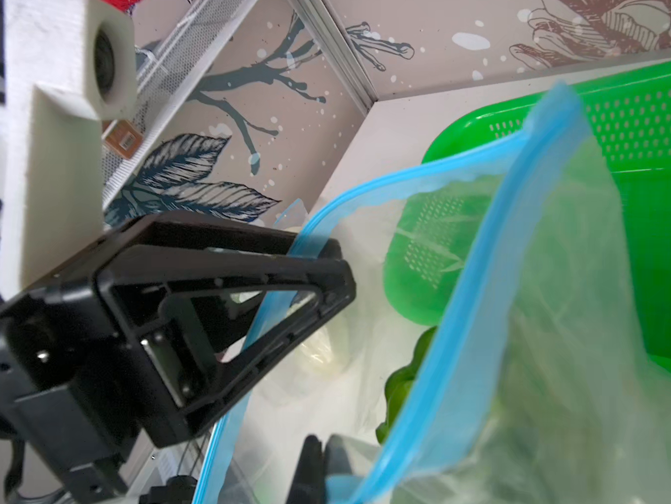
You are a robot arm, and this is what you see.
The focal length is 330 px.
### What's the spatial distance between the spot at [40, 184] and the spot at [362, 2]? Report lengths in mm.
Around 708 mm

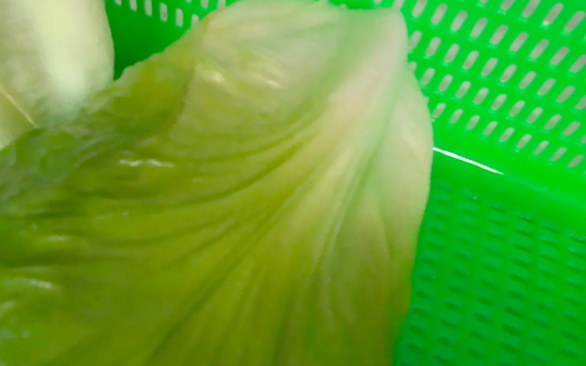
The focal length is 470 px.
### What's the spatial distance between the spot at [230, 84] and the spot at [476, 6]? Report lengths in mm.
Around 96 mm

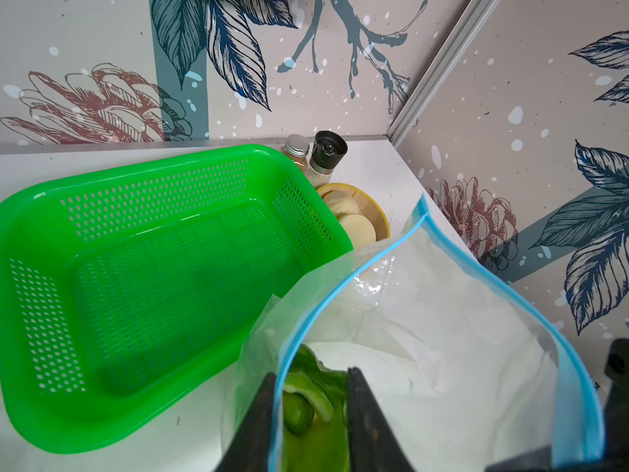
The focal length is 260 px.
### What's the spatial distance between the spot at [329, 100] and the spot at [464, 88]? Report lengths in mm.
Around 344 mm

